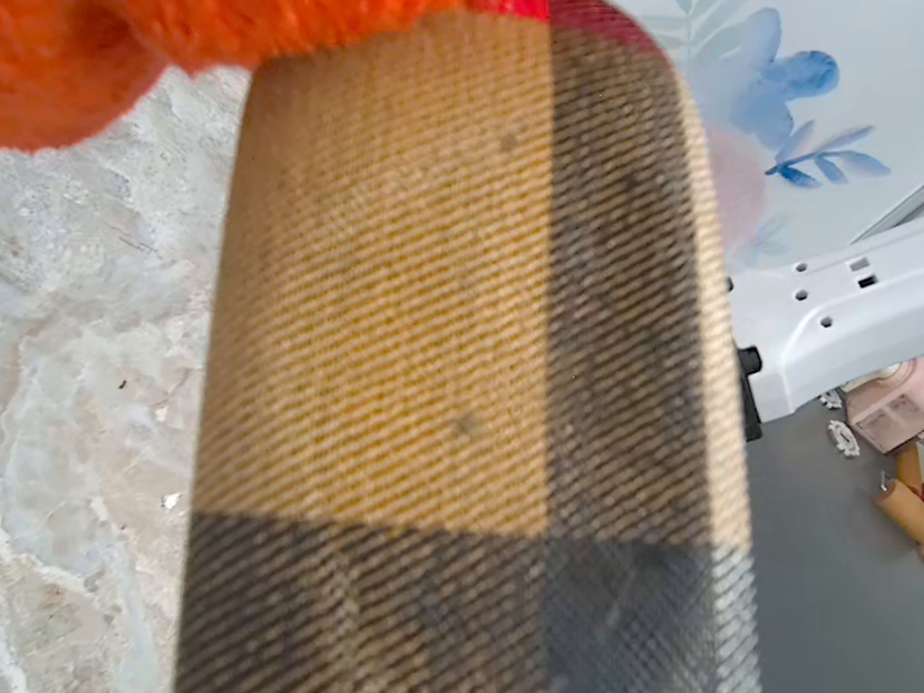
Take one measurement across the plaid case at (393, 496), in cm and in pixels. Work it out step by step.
True size ≈ 5.3 cm
Opposite edges: (194, 498), (745, 495)
Apparent size = √((745 - 194)² + (498 - 495)²) = 551 px
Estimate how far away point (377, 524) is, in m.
0.067
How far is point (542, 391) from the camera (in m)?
0.072
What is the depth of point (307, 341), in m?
0.071
